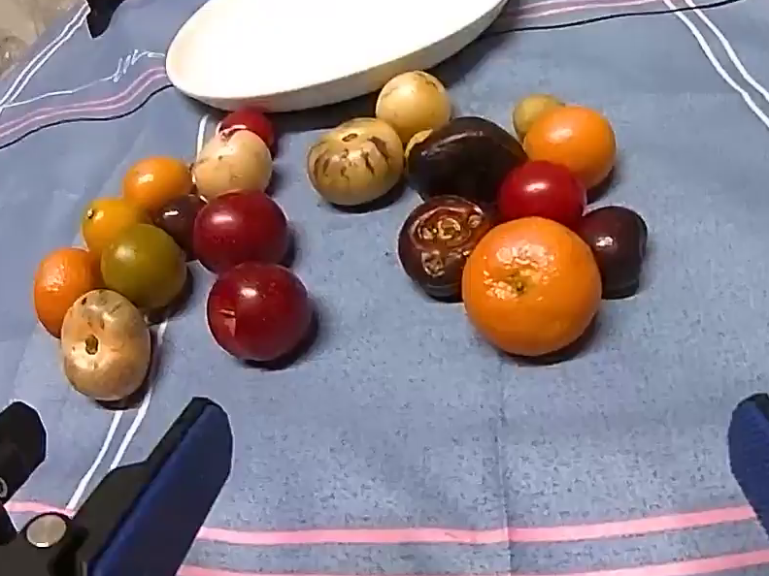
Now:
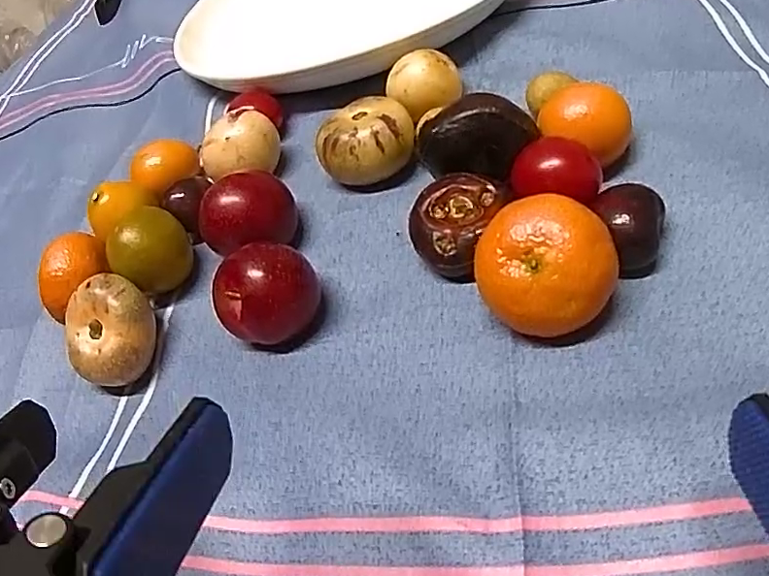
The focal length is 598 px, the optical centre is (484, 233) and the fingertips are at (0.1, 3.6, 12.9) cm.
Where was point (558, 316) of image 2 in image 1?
[543, 335]
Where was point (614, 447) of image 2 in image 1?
[596, 460]
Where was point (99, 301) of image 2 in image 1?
[95, 316]
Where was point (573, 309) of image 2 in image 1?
[557, 329]
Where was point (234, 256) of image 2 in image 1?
[227, 275]
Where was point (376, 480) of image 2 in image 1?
[367, 492]
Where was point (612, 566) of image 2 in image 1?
[595, 575]
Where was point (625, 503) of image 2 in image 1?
[608, 515]
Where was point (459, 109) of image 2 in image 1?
[448, 132]
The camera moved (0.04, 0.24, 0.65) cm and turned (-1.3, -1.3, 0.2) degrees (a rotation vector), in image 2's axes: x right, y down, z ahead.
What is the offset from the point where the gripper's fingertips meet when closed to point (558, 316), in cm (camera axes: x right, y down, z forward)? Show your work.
In image 1: (543, 335)
Lens distortion: small
Corrected for the turn = (543, 335) rotated by (1.3, 1.3, -0.2) degrees = (557, 321)
Disparity in y = 321 - 316 = 5 px, too small to triangulate
Depth ≈ 18.1 cm
Right of the camera = (x - centre x) · depth / focal length = (558 - 484) · 18.1 / 598 = 2.2 cm
Down from the camera = (y - centre y) · depth / focal length = (316 - 233) · 18.1 / 598 = 2.5 cm
Offset = (right, down, depth) - fingertips = (2.2, 2.5, 18.1) - (0.1, 3.6, 12.9) = (2.1, -1.1, 5.2) cm
Between the fingers? no
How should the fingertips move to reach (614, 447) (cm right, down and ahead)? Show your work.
In image 1: (596, 460)
Lens distortion: too large to triangulate
Depth ≈ 15.8 cm
Right of the camera ≈ 3.7 cm
Down from the camera ≈ 6.1 cm
Offset = (right, down, depth) - fingertips = (3.7, 6.1, 15.8) - (0.1, 3.6, 12.9) = (3.6, 2.5, 2.9) cm
Between the fingers? no
